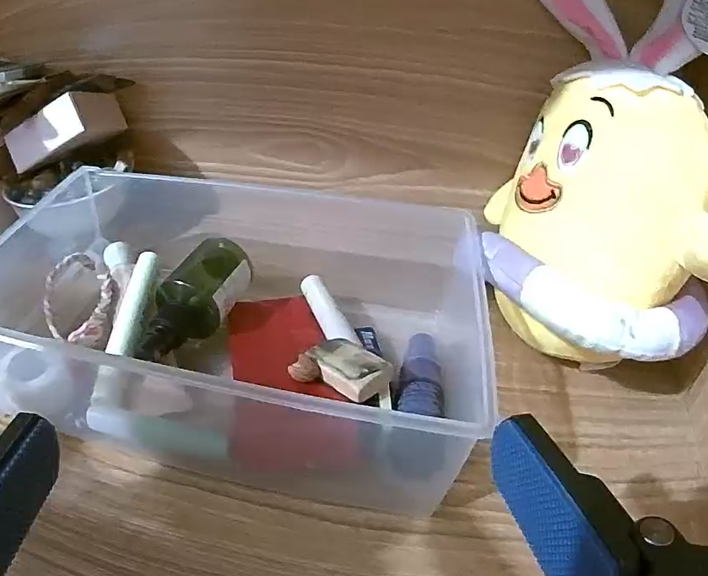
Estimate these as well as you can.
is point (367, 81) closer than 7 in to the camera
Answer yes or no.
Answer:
no
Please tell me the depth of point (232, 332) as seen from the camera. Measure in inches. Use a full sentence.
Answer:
Point (232, 332) lies at roughly 11.8 in from the camera.
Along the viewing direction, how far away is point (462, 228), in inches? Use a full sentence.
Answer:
Looking through the camera, point (462, 228) is about 12.1 in away.
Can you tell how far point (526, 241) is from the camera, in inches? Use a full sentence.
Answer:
Relative to the camera, point (526, 241) sits at a depth of 10.8 in.
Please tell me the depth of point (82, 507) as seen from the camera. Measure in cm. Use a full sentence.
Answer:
Seen from the camera, point (82, 507) lies at a depth of 20.4 cm.
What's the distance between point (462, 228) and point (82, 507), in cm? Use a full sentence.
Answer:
From point (462, 228) to point (82, 507) it is 25.6 cm.
